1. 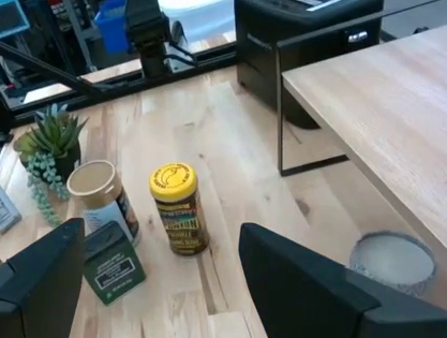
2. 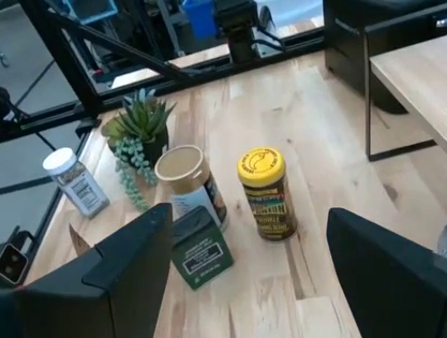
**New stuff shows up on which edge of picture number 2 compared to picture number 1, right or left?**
left

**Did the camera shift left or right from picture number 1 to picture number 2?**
left

